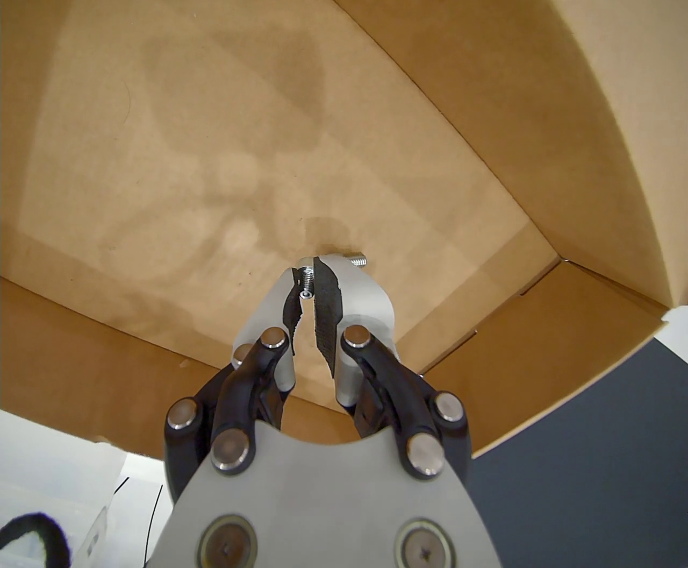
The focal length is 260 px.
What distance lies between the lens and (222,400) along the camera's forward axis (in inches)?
2.69

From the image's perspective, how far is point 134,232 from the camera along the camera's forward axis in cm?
12.8

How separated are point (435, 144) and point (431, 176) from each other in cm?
1.4

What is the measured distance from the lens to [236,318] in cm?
16.1

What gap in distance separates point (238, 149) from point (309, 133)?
3.2 cm

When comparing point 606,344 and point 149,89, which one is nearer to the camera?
point 149,89

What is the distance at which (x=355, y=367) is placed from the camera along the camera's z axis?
0.084 metres

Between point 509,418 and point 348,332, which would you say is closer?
point 348,332

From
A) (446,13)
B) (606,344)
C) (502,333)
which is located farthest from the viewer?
(502,333)

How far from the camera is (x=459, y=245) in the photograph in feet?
0.483

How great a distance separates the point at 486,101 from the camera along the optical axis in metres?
0.087

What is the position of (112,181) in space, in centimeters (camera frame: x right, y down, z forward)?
(-10.2, -4.3, 11.5)

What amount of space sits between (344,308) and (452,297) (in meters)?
0.100

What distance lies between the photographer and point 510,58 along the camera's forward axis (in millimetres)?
66

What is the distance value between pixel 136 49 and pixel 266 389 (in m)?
0.135

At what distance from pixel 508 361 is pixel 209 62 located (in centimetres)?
21.9

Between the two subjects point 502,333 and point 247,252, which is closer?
point 247,252

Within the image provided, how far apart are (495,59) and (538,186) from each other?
6.4cm

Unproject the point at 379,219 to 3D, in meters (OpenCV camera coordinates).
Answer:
(0.024, -0.029, 0.136)

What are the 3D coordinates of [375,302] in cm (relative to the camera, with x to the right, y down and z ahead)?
(1.7, 1.1, 10.3)

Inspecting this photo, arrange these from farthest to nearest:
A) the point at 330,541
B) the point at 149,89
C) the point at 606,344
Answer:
the point at 606,344 > the point at 149,89 > the point at 330,541

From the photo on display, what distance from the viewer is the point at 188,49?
0.308 feet

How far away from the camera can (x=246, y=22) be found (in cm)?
9.1
